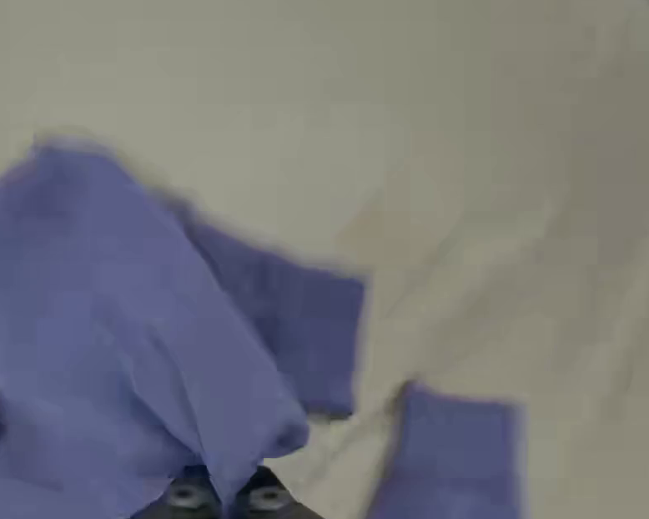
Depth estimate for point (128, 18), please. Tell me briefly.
Its depth is about 367 millimetres.
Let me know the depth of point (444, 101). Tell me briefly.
I'd estimate 397 millimetres.
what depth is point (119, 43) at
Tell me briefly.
I'd estimate 348 millimetres.
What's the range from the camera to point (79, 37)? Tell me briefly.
I'd estimate 345 millimetres.
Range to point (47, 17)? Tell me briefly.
352 millimetres or so.
